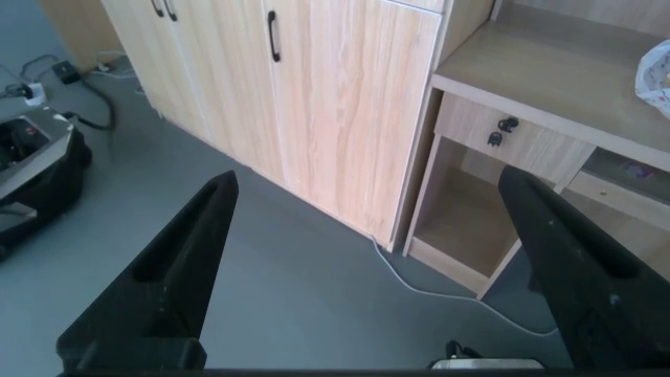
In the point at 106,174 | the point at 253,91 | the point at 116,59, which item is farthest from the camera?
the point at 116,59

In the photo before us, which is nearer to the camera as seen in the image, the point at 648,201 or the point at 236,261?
the point at 648,201

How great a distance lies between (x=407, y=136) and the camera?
0.78 meters

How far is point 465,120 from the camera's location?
68.8 centimetres

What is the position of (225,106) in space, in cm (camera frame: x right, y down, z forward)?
(-35.0, -29.0, 113.0)

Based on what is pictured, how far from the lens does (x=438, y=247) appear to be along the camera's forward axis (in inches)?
40.82

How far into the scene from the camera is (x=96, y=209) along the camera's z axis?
4.082 feet

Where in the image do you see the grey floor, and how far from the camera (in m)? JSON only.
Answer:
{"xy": [262, 283], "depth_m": 1.087}

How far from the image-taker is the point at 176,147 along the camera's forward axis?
1.44 m

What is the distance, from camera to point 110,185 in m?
1.31

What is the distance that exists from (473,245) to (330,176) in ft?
1.56

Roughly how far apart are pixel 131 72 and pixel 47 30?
0.78 metres

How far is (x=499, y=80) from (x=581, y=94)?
14.1cm

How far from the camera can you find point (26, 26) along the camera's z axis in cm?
205.2

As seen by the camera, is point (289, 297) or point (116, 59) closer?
point (289, 297)

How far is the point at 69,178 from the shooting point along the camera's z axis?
47.38 inches

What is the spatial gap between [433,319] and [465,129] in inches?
23.23

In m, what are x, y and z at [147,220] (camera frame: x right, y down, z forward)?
(-0.653, 0.088, 1.217)

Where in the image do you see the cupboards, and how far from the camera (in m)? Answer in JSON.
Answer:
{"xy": [335, 94], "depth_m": 0.827}
